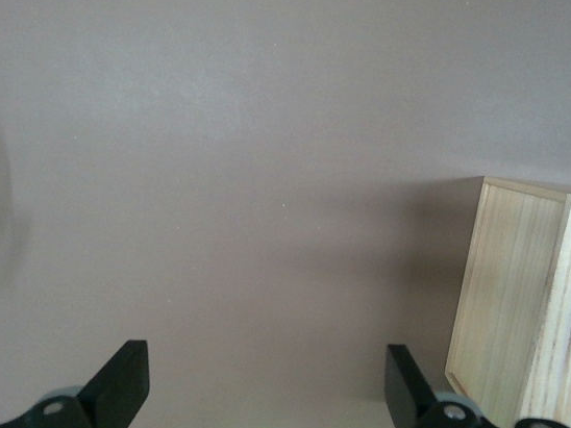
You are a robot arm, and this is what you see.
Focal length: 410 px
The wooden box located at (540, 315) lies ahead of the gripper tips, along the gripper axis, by 29.3cm.
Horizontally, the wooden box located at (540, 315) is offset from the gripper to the right.
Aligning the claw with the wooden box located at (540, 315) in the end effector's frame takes 29.5cm to the right and 7.9cm down.
